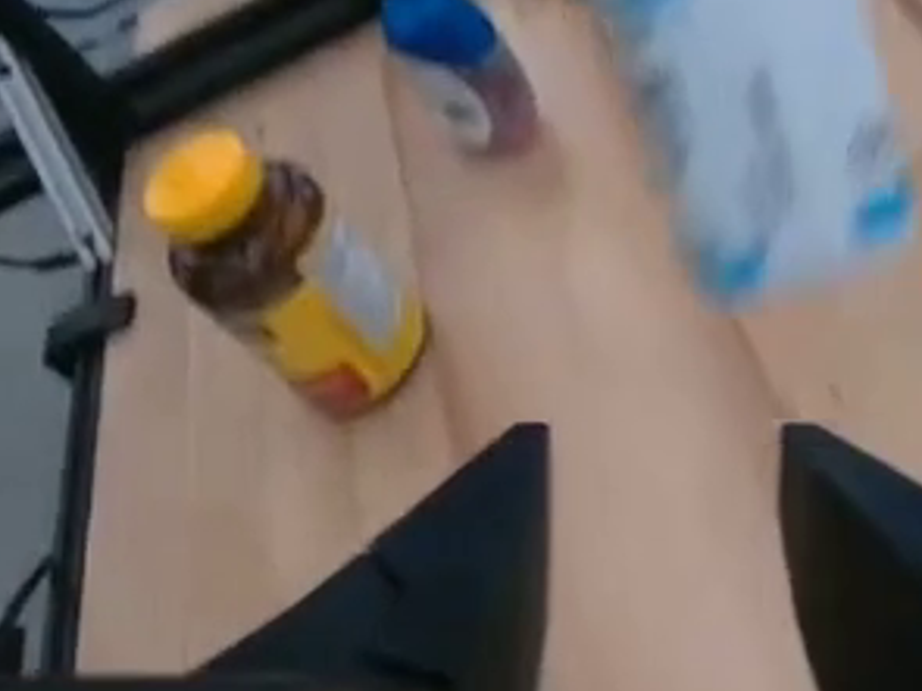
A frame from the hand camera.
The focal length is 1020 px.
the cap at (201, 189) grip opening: 4 cm
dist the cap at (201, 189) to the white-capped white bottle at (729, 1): 30 cm
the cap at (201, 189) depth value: 40 cm
